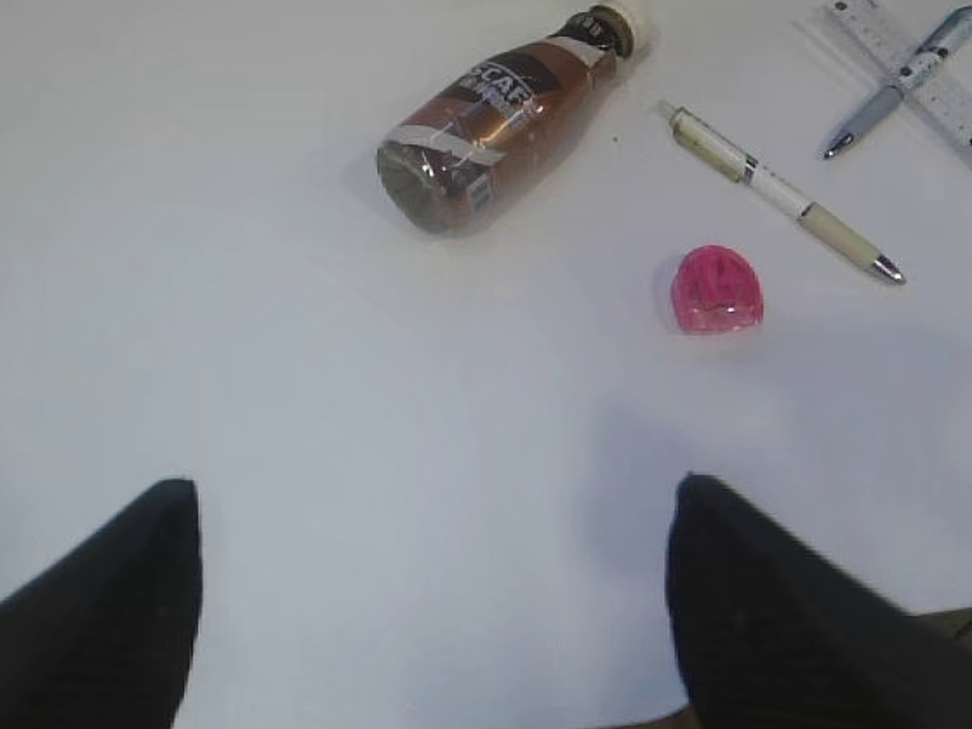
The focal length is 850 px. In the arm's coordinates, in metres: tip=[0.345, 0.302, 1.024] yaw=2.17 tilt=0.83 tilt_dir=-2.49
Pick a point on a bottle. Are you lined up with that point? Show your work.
Bottle: pixel (494, 117)
Spot straight below the gripper: (455, 671)
Offset right in the picture ≈ 0.021 m
Offset up in the picture ≈ 0.236 m
Picture right, in the arm's axes = (cos(yaw), sin(yaw)) = (cos(2.17), sin(2.17)) = (-0.564, 0.826)
Picture up, in the arm's axes = (-sin(yaw), cos(yaw)) = (-0.826, -0.564)
Move = offset right × picture right + offset up × picture up = 0.021 × (-0.564, 0.826) + 0.236 × (-0.826, -0.564) = (-0.207, -0.116) m
New position = tip + move = (0.345, 0.302) + (-0.207, -0.116) = (0.138, 0.186) m
Distance to move = √((-0.207)² + (-0.116)²) = 0.237 m
Lined up (within 0.02 m)? 0.237 ≥ 0.02, so no
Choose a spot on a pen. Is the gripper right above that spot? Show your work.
Pen: pixel (781, 192)
Spot straight below the gripper: (455, 671)
Offset right in the picture ≈ 0.164 m
Offset up in the picture ≈ 0.220 m
Picture right, in the arm's axes = (cos(yaw), sin(yaw)) = (cos(2.17), sin(2.17)) = (-0.564, 0.826)
Picture up, in the arm's axes = (-sin(yaw), cos(yaw)) = (-0.826, -0.564)
Move = offset right × picture right + offset up × picture up = 0.164 × (-0.564, 0.826) + 0.220 × (-0.826, -0.564) = (-0.274, 0.011) m
New position = tip + move = (0.345, 0.302) + (-0.274, 0.011) = (0.071, 0.313) m
Distance to move = √((-0.274)² + 0.011²) = 0.274 m
Lined up (within 0.02 m)? 0.274 ≥ 0.02, so no
